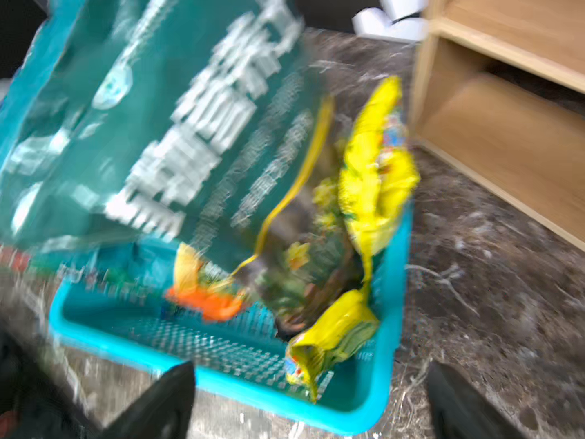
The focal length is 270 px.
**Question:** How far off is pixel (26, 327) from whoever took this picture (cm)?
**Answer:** Around 43.9 cm.

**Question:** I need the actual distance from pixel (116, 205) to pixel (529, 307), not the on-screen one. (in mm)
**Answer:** Around 383 mm.

